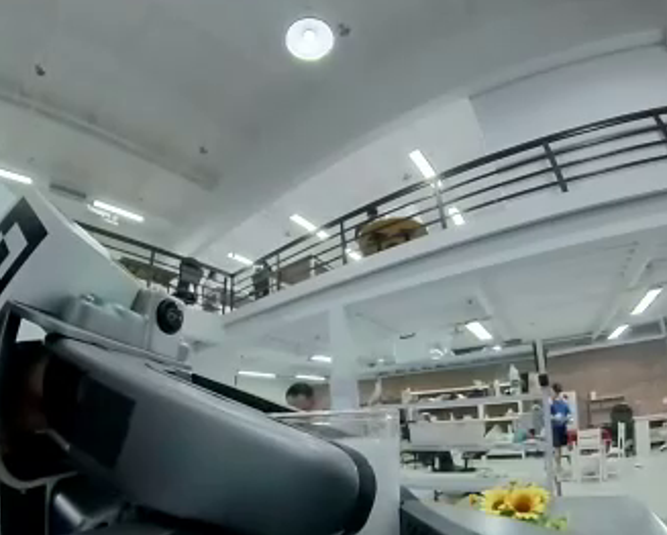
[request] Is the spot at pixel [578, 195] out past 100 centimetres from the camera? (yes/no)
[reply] Yes
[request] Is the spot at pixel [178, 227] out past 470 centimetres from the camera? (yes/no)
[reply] Yes
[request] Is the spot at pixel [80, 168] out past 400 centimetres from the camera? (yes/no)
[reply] Yes
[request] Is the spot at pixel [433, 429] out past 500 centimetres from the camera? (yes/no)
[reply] No
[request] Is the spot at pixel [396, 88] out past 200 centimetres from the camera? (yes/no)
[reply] Yes
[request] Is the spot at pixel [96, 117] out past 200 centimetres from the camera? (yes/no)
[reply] Yes
